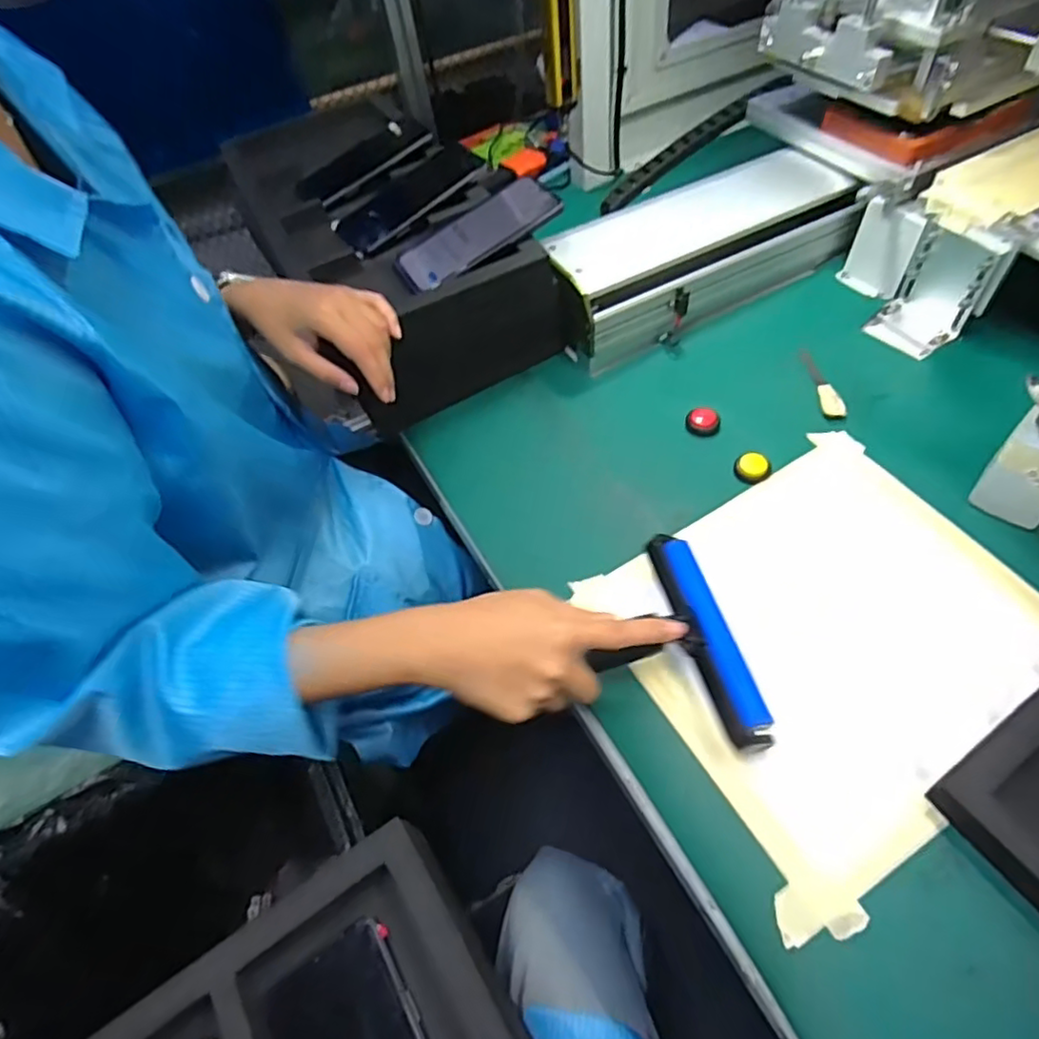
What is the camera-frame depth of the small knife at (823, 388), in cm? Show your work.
Edges: (804, 350), (839, 420)
True span across the line of sight: about 7.6 cm
Apparent span = sqrt((839 - 804)^2 + (420 - 350)^2) = 78 px
Focal length: about 630 px
Distance from the camera = focal length * true span / apparent span = 630 * 7.6 / 78 = 61.4 cm
